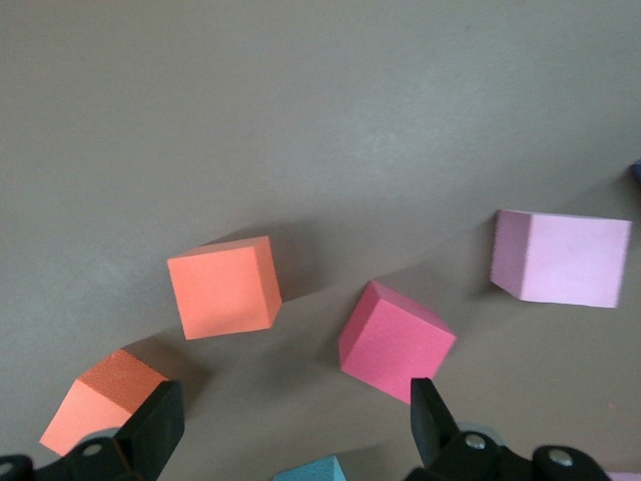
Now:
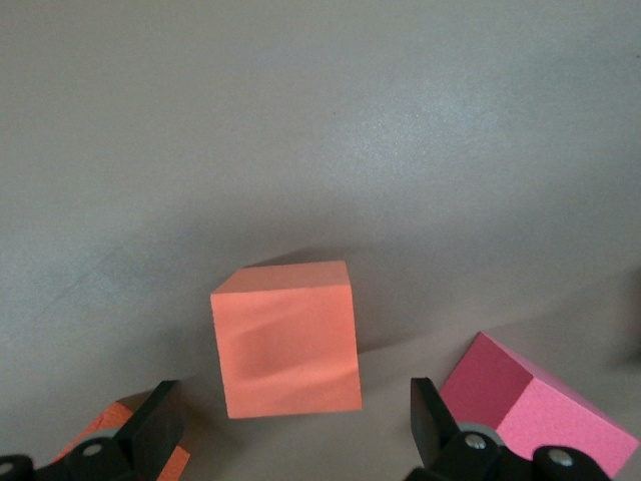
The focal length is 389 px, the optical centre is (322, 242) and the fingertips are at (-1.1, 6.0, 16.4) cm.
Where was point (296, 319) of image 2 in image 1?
[223, 272]
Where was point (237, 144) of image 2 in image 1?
[186, 160]
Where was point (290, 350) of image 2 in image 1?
[221, 292]
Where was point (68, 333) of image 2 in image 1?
[84, 302]
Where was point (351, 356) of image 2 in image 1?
[259, 293]
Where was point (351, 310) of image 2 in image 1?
[257, 263]
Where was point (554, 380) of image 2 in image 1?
[408, 303]
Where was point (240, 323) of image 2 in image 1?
[188, 277]
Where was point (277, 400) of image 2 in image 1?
[215, 325]
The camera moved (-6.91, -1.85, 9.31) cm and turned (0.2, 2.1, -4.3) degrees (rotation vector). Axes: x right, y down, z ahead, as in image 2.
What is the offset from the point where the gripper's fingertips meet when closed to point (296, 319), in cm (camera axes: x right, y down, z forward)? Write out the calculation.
In image 1: (223, 272)
Lens distortion: small
Without the rotation = (223, 272) rotated by (-0.2, -2.1, 4.3) degrees = (206, 266)
Parallax in x = 206 - 296 = -90 px
Pixels from centre = 206 - 322 = -116 px
Depth = (focal length · move right - pixels from centre · move ahead) / parallax = (389 · (-6.91) - (-116) · 9.31) / (-90) = (-2687.99 - (-1079.96)) / (-90) = -1608.03 / (-90) = 17.9 cm
Right of the camera = (x - centre x) · depth / focal length = (296 - 322) · 17.9 / 389 = -1.2 cm
Down from the camera = (y - centre y) · depth / focal length = (319 - 242) · 17.9 / 389 = 3.5 cm
From the fingertips = (right, down, depth) - fingertips = (-1.2, 3.5, 17.9) - (-1.1, 6.0, 16.4) = (-0.1, -2.5, 1.5) cm
Between the fingers? no
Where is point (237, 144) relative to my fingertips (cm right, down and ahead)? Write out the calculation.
In image 1: (186, 160)
Lens distortion: small
Without the rotation = (186, 160) rotated by (-0.2, -2.1, 4.3) degrees = (177, 150)
Parallax in x = 177 - 237 = -60 px
Pixels from centre = 177 - 322 = -145 px
Depth = (focal length · move right - pixels from centre · move ahead) / parallax = (389 · (-6.91) - (-145) · 9.31) / (-60) = (-2687.99 - (-1349.95)) / (-60) = -1338.04 / (-60) = 22.3 cm
Right of the camera = (x - centre x) · depth / focal length = (237 - 322) · 22.3 / 389 = -4.9 cm
Down from the camera = (y - centre y) · depth / focal length = (144 - 242) · 22.3 / 389 = -5.6 cm
From the fingertips = (right, down, depth) - fingertips = (-4.9, -5.6, 22.3) - (-1.1, 6.0, 16.4) = (-3.8, -11.6, 5.9) cm
Between the fingers? no
